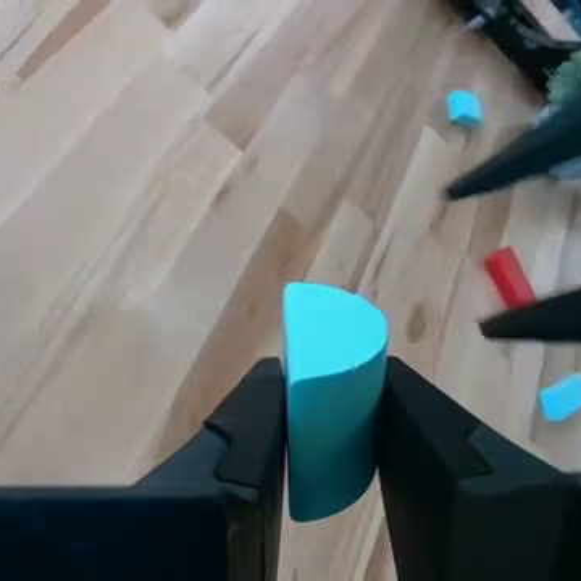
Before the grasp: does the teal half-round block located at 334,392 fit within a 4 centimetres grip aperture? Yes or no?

Yes.

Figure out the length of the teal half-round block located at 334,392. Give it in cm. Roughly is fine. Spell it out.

Five centimetres.

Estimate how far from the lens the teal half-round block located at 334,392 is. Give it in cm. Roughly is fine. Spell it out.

Nine centimetres.

